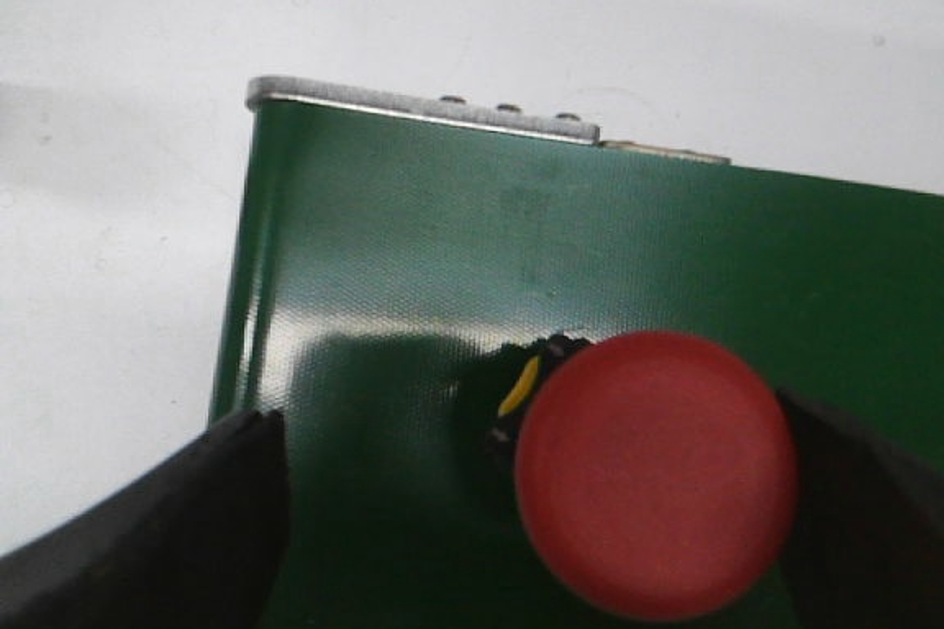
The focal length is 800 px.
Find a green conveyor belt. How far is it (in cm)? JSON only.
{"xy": [820, 280], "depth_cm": 19.2}
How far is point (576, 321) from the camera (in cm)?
18.4
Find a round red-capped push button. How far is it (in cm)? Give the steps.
Pixel: (656, 474)
Edges: (636, 333), (652, 621)
Apparent span = √((652 − 636)² + (621 − 333)²) = 288 px
Physical span ≈ 3.8 cm
Depth = focal length × physical span ÷ apparent span = 800 × 3.8 ÷ 288 = 10.6 cm
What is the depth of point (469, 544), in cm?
17.5
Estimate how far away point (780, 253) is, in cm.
19.1
